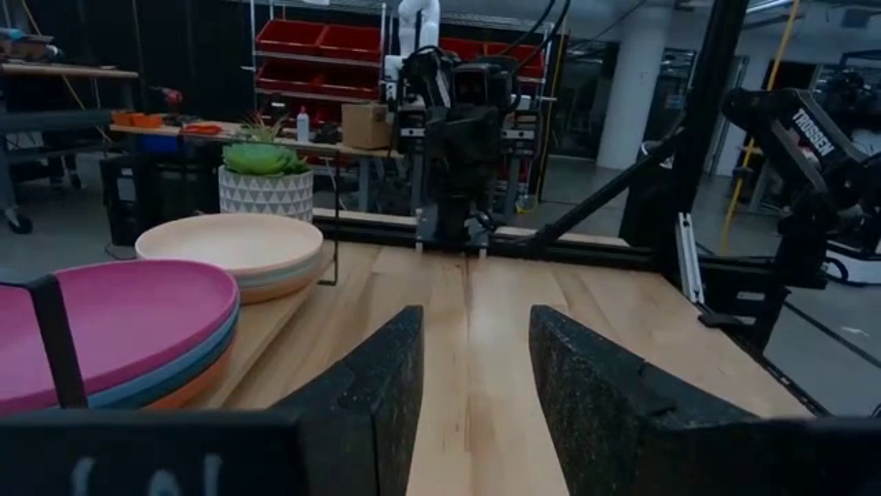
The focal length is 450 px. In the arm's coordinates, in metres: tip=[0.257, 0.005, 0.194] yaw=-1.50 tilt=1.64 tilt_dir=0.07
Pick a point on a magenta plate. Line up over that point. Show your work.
Magenta plate: at (147, 305)
Where the gripper would land: below the image
Gap right in the image ≈ -0.228 m
Gap up in the image ≈ 0.213 m
Image right, in the arm's axes = (cos(yaw), sin(yaw)) = (cos(-1.50), sin(-1.50)) = (0.071, -0.997)
Image up, in the arm's axes = (-sin(yaw), cos(yaw)) = (0.997, 0.071)
Move = gap right × image right + gap up × image up = -0.228 × (0.071, -0.997) + 0.213 × (0.997, 0.071) = (0.196, 0.242) m
New position = tip + move = (0.257, 0.005) + (0.196, 0.242) = (0.453, 0.247) m
Length of the move = √(0.196² + 0.242²) = 0.311 m
Already lined up (within 0.02 m)? 0.311 ≥ 0.02, so no
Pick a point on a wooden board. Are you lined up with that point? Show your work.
Wooden board: at (485, 447)
Where the gripper would land: below the image
Gap right in the image ≈ 0.041 m
Gap up in the image ≈ 0.196 m
Image right, in the arm's axes = (cos(yaw), sin(yaw)) = (cos(-1.50), sin(-1.50)) = (0.071, -0.997)
Image up, in the arm's axes = (-sin(yaw), cos(yaw)) = (0.997, 0.071)
Move = gap right × image right + gap up × image up = 0.041 × (0.071, -0.997) + 0.196 × (0.997, 0.071) = (0.198, -0.027) m
New position = tip + move = (0.257, 0.005) + (0.198, -0.027) = (0.455, -0.022) m
Length of the move = √(0.198² + (-0.027)²) = 0.200 m
Lined up (within 0.02 m)? 0.200 ≥ 0.02, so no
